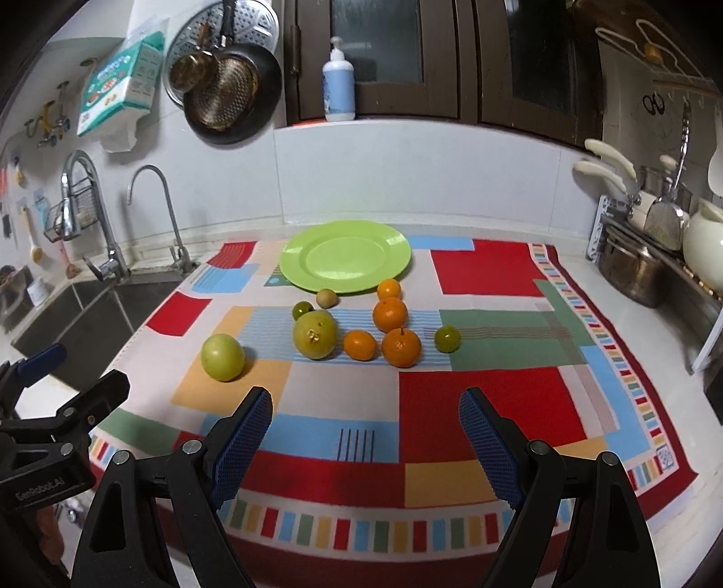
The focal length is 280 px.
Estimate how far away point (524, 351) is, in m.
0.29
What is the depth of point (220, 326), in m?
0.35
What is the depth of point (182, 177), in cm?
49.4
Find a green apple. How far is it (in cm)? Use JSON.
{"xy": [223, 358], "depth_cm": 25.3}
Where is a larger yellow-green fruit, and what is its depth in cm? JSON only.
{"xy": [315, 334], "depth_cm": 27.2}
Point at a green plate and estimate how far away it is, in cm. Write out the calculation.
Position in the image: (345, 256)
Endpoints: (279, 257), (411, 257)
Size in the image = 411 - 279 = 132 px
Physical size ≈ 22.8 cm
Depth = focal length × physical size / size in the image = 280 × 22.8 / 132 = 48.4 cm
